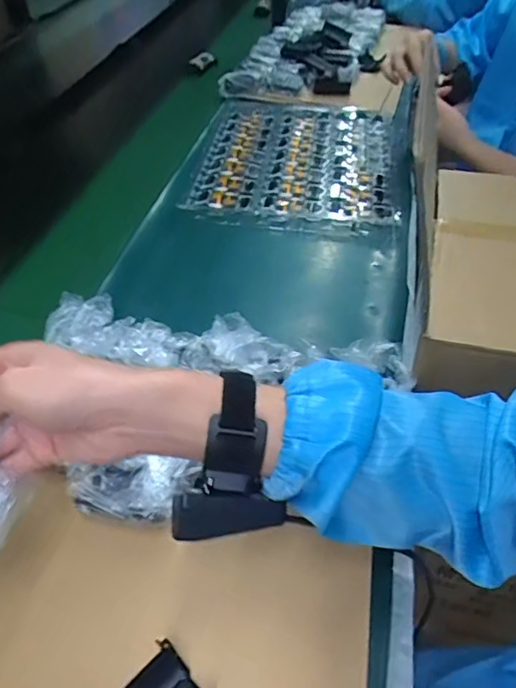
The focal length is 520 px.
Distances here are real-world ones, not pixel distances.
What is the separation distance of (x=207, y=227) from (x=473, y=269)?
336 mm

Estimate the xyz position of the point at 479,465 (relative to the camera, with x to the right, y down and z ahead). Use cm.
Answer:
(13.2, 7.2, 31.2)

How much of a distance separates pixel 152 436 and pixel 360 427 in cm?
12.4

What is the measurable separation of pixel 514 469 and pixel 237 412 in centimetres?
16.2

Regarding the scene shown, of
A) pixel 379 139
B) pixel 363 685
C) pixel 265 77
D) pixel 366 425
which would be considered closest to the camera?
pixel 366 425

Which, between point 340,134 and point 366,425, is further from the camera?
point 340,134

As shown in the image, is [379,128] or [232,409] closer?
[232,409]

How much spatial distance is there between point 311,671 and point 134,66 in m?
1.31

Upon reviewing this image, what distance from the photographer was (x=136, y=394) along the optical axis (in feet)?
1.00

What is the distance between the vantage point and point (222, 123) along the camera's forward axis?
89.2 centimetres

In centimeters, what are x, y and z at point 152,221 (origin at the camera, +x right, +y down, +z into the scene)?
(-13.4, -15.6, 66.5)

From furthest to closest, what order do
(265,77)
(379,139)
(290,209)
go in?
(265,77) > (379,139) > (290,209)

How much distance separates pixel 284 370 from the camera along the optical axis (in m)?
0.48

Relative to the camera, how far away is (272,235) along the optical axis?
0.69 m

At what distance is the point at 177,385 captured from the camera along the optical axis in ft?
1.03

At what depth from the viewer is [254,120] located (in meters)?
0.91

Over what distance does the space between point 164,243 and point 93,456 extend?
1.209ft

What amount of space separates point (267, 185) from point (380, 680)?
614 mm

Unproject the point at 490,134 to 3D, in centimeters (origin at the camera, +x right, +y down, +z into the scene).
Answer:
(40.5, -36.6, 91.1)

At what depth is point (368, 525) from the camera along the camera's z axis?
34.2cm

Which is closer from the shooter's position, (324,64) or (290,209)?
(290,209)

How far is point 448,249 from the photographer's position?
0.55 m

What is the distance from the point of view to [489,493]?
30.2 cm
